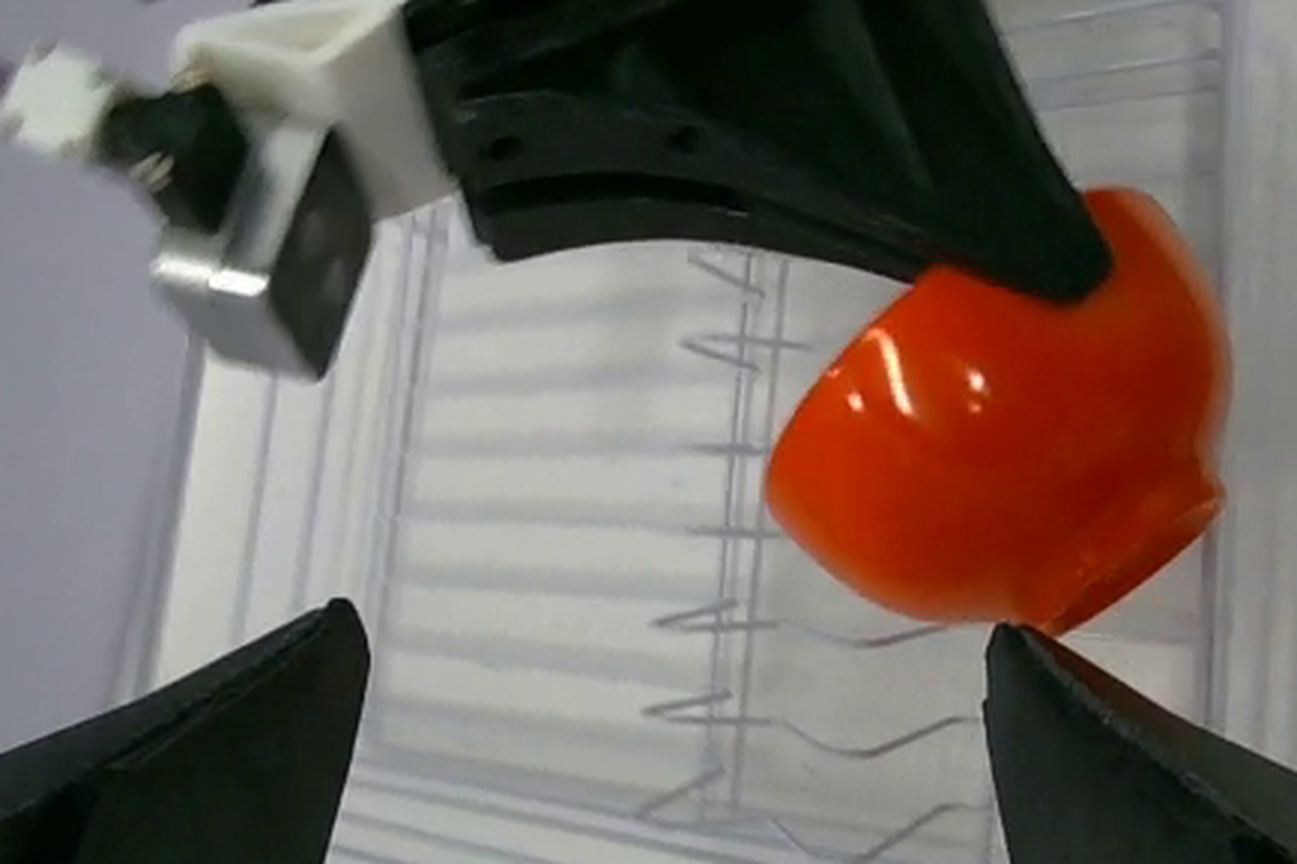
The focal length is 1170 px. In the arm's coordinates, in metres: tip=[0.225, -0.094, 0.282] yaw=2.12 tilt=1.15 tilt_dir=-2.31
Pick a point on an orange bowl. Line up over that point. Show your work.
Orange bowl: pixel (999, 458)
Spot straight below the gripper: (1149, 703)
Offset right in the picture ~ 0.014 m (measured in the arm's xy plane; from this camera angle, the point appears left of the landing spot)
Offset up in the picture ~ 0.042 m
Picture right, in the arm's axes = (cos(yaw), sin(yaw)) = (cos(2.12), sin(2.12)) = (-0.522, 0.853)
Picture up, in the arm's axes = (-sin(yaw), cos(yaw)) = (-0.853, -0.522)
Move = offset right * picture right + offset up * picture up = 0.014 * (-0.522, 0.853) + 0.042 * (-0.853, -0.522) = (-0.043, -0.010) m
Goal = tip + move = (0.225, -0.094) + (-0.043, -0.010) = (0.182, -0.104) m
Length of the move = sqrt((-0.043)**2 + (-0.010)**2) = 0.044 m
Lined up already (within 0.02 m)? 0.044 >= 0.02, so no
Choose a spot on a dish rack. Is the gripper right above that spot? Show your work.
Dish rack: pixel (641, 724)
Spot straight below the gripper: (1149, 703)
Offset right in the picture ~ -0.198 m
Offset up in the picture ~ -0.009 m
Picture right, in the arm's axes = (cos(yaw), sin(yaw)) = (cos(2.12), sin(2.12)) = (-0.522, 0.853)
Picture up, in the arm's axes = (-sin(yaw), cos(yaw)) = (-0.853, -0.522)
Move = offset right * picture right + offset up * picture up = -0.198 * (-0.522, 0.853) + (-0.009) * (-0.853, -0.522) = (0.111, -0.164) m
Goal = tip + move = (0.225, -0.094) + (0.111, -0.164) = (0.336, -0.258) m
Length of the move = sqrt(0.111**2 + (-0.164)**2) = 0.198 m
Lined up (within 0.02 m)? 0.198 >= 0.02, so no
